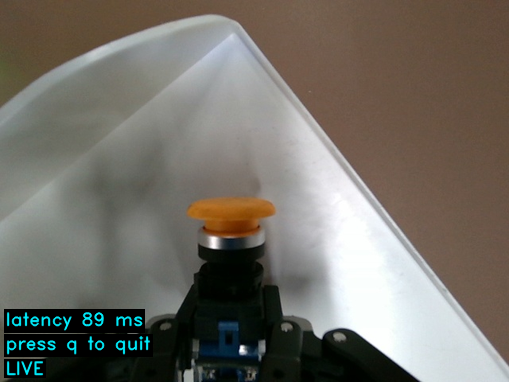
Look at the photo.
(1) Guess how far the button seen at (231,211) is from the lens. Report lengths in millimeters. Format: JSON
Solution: {"estimate_mm": 128}
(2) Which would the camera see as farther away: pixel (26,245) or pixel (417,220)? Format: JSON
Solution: {"estimate": "pixel (417,220)"}
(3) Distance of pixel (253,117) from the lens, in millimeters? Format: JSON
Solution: {"estimate_mm": 165}
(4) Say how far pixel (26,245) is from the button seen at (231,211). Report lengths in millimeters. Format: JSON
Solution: {"estimate_mm": 130}
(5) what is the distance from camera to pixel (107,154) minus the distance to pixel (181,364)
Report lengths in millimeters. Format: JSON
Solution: {"estimate_mm": 57}
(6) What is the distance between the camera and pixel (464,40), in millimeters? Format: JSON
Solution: {"estimate_mm": 355}
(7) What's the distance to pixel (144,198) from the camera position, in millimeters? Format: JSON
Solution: {"estimate_mm": 170}
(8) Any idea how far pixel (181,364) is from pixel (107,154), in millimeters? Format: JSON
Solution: {"estimate_mm": 116}
